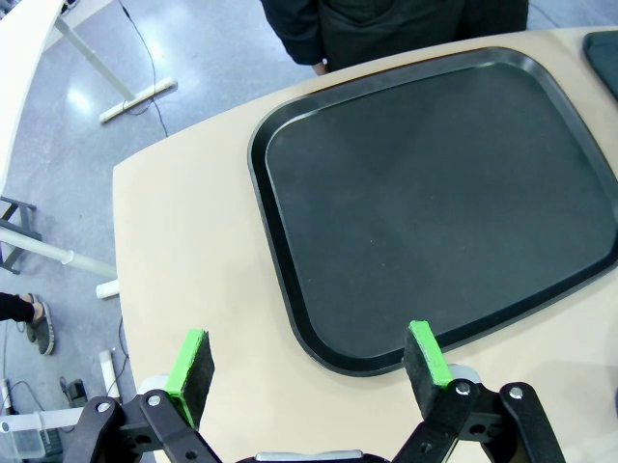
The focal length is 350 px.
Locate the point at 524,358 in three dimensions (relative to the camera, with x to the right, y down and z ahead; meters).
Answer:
(0.179, 0.100, 0.238)

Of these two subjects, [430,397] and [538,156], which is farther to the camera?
[538,156]

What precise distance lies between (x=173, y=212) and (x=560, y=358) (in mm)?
390

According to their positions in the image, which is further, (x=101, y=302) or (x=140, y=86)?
(x=140, y=86)

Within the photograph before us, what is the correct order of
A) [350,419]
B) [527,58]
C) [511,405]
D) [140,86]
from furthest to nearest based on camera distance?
[140,86], [527,58], [350,419], [511,405]

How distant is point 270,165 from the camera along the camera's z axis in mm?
328

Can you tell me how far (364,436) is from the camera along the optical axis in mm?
246

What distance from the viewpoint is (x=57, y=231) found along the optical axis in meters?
1.50

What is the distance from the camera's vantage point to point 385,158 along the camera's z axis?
0.31 metres

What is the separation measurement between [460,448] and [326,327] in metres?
0.15

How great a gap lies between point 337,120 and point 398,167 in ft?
0.26

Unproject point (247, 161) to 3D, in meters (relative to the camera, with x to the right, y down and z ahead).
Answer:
(-0.057, -0.071, 0.319)

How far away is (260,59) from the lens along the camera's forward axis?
1530mm

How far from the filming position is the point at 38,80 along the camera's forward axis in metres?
2.08

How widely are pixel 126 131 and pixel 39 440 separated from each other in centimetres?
161.2

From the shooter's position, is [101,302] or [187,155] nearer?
[187,155]

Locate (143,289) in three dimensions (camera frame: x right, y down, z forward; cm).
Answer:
(-16.5, 5.3, 32.0)

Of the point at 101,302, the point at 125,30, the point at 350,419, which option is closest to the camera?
the point at 350,419

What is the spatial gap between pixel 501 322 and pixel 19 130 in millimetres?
3051

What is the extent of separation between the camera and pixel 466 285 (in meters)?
0.26

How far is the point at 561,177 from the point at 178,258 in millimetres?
381

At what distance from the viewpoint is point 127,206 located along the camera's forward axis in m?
0.35

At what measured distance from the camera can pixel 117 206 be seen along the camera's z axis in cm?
35.7
